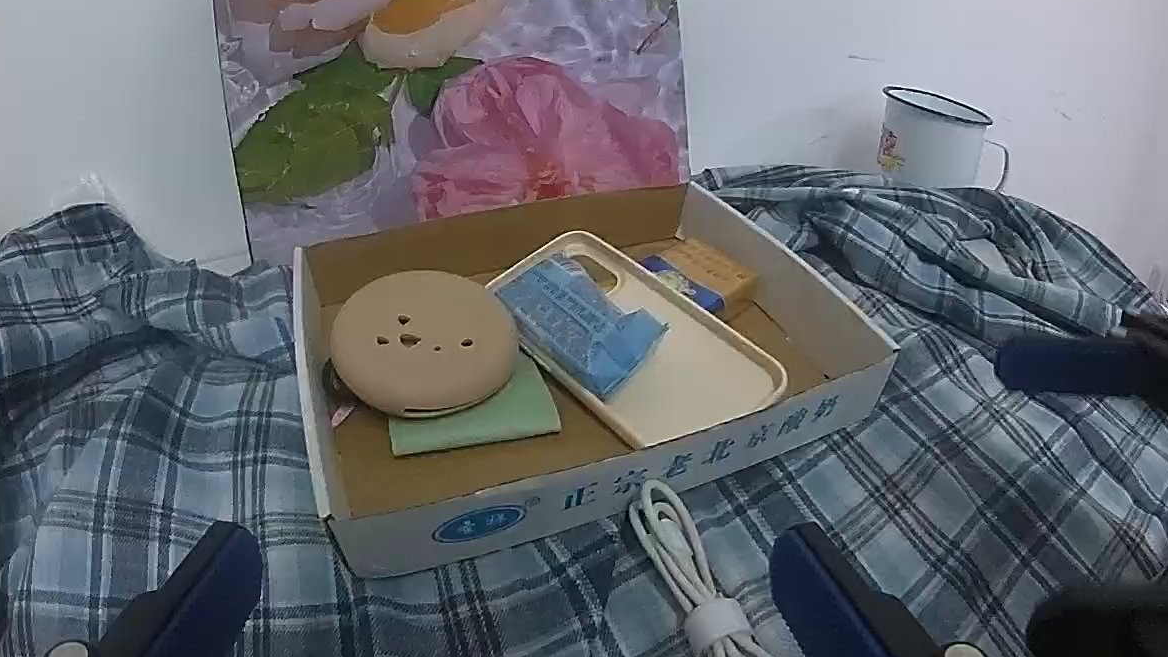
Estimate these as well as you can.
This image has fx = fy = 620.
Input: What's the actual width across the blue packet at pixel (564, 317)?
Output: 3.8cm
Input: The rose-print board at pixel (447, 5) or the blue packet at pixel (564, 317): which one is farther away from the camera?
Output: the rose-print board
Input: Could you tell me how far apart the box at pixel (442, 506) and the rose-print board at pixel (447, 5) really are?
Output: 29.7cm
